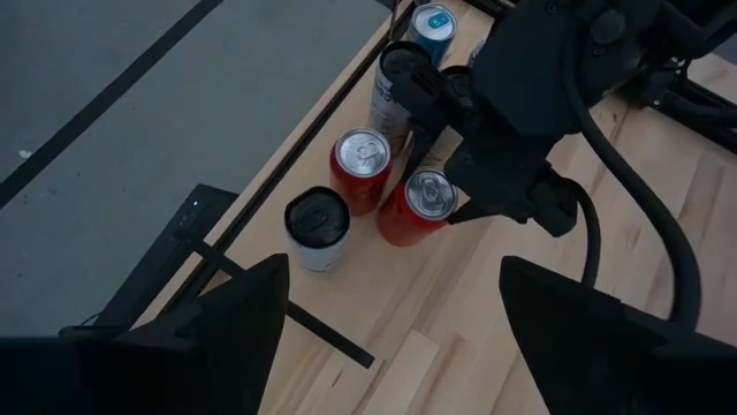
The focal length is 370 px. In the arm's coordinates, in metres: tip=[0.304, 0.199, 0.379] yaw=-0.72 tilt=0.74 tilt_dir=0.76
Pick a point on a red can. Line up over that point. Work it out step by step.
Red can: pixel (359, 155)
Spot straight below the gripper: (358, 340)
Gap right in the picture: about -0.006 m
Gap up in the picture: about 0.166 m
Picture right, in the arm's axes = (cos(yaw), sin(yaw)) = (cos(-0.72), sin(-0.72)) = (0.752, -0.659)
Picture up, in the arm's axes = (-sin(yaw), cos(yaw)) = (0.659, 0.752)
Move = gap right * picture right + gap up * picture up = -0.006 * (0.752, -0.659) + 0.166 * (0.659, 0.752) = (0.105, 0.129) m
Goal = tip + move = (0.304, 0.199) + (0.105, 0.129) = (0.409, 0.328) m
Distance to move = sqrt(0.105^2 + 0.129^2) = 0.166 m
Lined up before moving (within 0.02 m)? 0.166 >= 0.02, so no
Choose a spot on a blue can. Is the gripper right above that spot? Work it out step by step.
Blue can: pixel (433, 24)
Spot straight below the gripper: (358, 340)
Gap right in the picture: about 0.074 m
Gap up in the picture: about 0.325 m
Picture right, in the arm's axes = (cos(yaw), sin(yaw)) = (cos(-0.72), sin(-0.72)) = (0.752, -0.659)
Picture up, in the arm's axes = (-sin(yaw), cos(yaw)) = (0.659, 0.752)
Move = gap right * picture right + gap up * picture up = 0.074 * (0.752, -0.659) + 0.325 * (0.659, 0.752) = (0.270, 0.196) m
Goal = tip + move = (0.304, 0.199) + (0.270, 0.196) = (0.574, 0.395) m
Distance to move = sqrt(0.270^2 + 0.196^2) = 0.334 m
Lined up (within 0.02 m)? 0.334 >= 0.02, so no
